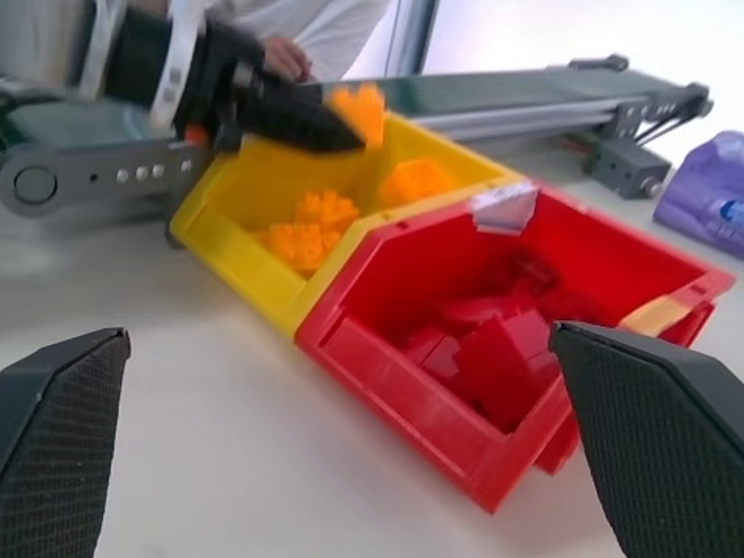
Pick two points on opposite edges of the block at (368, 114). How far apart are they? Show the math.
Real size: about 3.8 cm
Edges: (347, 88), (384, 134)
Apparent size = sqrt((384 - 347)^2 + (134 - 88)^2) = 59 px
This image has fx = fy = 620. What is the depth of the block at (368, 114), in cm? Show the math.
Distance from the camera = focal length * real size / apparent size = 620 * 3.8 / 59 = 39.9 cm
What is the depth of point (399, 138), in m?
0.40
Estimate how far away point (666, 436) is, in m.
0.07
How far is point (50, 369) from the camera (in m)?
0.08
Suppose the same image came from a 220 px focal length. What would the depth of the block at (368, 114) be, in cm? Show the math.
Distance from the camera = focal length * real size / apparent size = 220 * 3.8 / 59 = 14.2 cm
